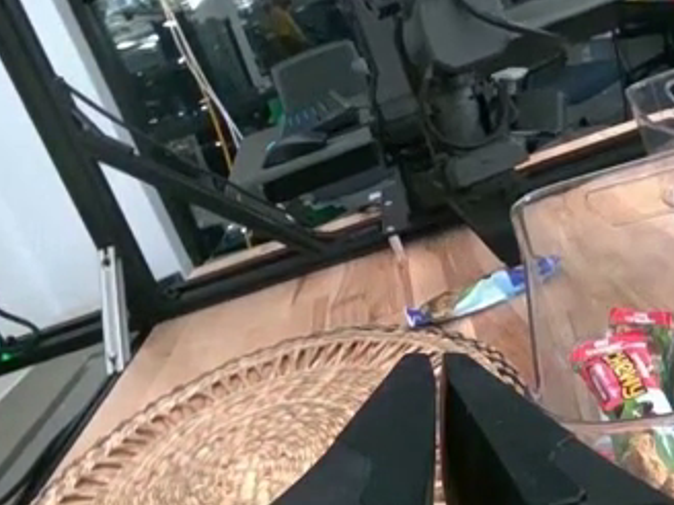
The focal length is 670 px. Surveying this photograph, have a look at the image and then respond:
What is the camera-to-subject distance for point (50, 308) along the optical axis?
11.673 ft

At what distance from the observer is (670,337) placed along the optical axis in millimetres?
377

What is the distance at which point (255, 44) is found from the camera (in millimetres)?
3651

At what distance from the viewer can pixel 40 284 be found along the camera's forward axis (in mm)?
3543

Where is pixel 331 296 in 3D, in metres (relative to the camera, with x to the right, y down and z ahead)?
(-0.004, 0.046, 0.699)

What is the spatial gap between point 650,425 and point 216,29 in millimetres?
3663

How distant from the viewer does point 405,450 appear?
69 mm

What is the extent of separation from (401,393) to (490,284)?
0.491 metres

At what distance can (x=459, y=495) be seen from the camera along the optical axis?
0.278 feet

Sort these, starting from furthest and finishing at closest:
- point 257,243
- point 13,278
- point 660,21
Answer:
point 13,278 → point 660,21 → point 257,243

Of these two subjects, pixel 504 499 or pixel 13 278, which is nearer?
pixel 504 499

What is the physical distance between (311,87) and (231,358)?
2.923 meters

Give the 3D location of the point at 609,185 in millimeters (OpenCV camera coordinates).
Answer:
(290, -71, 690)

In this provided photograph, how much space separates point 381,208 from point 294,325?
0.200m

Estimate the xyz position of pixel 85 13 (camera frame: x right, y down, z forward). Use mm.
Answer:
(-1323, -1263, 3591)

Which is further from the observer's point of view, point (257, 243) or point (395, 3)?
point (257, 243)

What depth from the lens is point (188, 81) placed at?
12.107ft

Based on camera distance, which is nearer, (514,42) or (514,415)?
(514,415)

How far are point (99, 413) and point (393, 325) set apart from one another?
29.1 centimetres

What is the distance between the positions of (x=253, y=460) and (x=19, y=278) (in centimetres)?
336.8

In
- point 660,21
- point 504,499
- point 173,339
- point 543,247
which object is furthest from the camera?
point 660,21

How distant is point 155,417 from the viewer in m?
0.571

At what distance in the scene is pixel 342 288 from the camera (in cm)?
70.6
